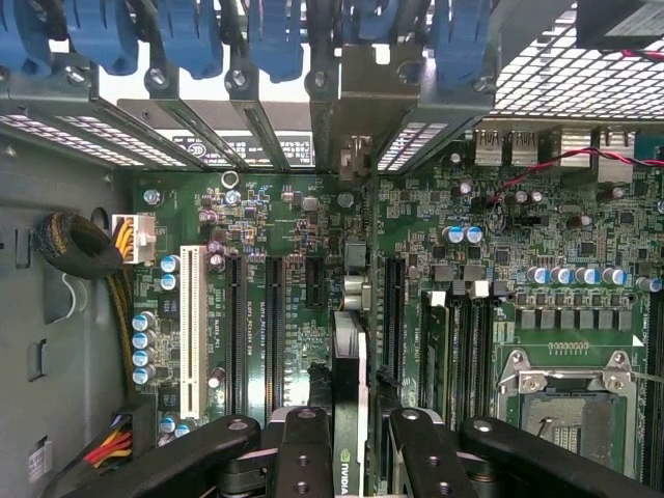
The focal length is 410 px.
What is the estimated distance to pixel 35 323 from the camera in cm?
15.2

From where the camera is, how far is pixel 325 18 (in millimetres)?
96

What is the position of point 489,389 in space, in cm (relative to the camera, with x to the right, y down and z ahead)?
(8.4, 7.2, 21.6)

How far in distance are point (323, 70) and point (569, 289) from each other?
0.604 ft

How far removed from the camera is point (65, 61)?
3.90 inches

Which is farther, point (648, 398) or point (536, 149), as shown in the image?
point (648, 398)

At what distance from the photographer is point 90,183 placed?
0.605 feet

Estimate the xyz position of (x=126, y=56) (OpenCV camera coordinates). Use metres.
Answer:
(-0.048, -0.046, 0.094)

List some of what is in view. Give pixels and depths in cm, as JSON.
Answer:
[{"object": "big green motherboard", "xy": [302, 229], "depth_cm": 21.3}]

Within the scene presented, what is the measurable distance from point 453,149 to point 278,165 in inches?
3.42

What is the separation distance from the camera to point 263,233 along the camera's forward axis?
21.2cm

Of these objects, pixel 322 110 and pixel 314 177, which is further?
pixel 314 177

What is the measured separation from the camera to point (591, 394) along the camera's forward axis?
21.6 cm

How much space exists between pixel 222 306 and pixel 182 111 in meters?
0.120

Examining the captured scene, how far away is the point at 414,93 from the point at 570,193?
0.154 m

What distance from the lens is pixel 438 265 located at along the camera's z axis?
0.214m

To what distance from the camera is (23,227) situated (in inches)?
5.69
